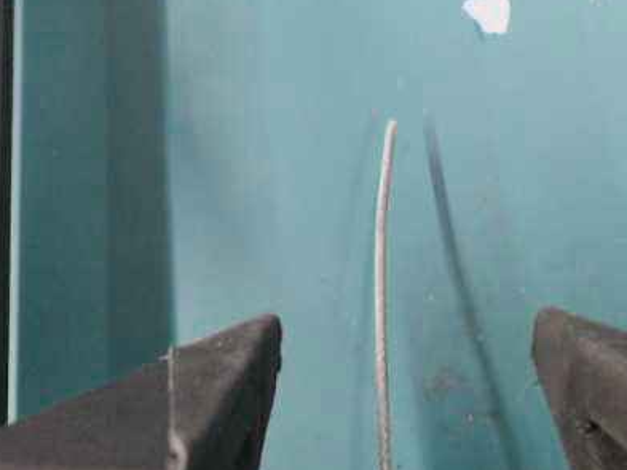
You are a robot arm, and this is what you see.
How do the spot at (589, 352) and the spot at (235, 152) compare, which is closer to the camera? spot at (589, 352)
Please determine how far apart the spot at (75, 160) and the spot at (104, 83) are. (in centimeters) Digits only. 1.9
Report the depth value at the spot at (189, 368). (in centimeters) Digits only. 11.7
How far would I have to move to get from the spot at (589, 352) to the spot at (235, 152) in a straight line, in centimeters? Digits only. 11.2
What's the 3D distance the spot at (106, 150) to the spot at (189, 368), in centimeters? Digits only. 12.1
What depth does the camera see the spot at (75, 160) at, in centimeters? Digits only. 22.9
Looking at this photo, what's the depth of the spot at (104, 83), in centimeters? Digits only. 23.5
